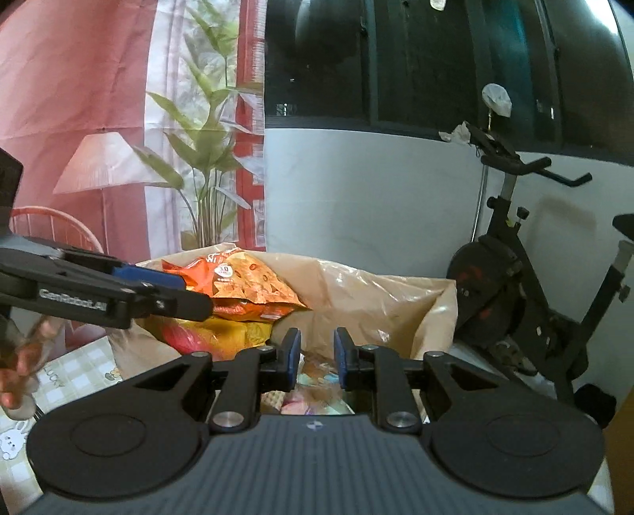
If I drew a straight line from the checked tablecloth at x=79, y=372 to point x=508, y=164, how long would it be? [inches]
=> 51.2 inches
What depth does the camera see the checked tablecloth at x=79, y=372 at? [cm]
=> 38.8 centimetres
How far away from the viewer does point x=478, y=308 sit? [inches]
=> 46.1 inches
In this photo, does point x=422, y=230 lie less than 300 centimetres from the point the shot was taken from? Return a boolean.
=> true
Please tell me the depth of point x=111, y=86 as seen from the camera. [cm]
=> 44.6 centimetres
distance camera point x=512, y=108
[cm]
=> 122.4 centimetres
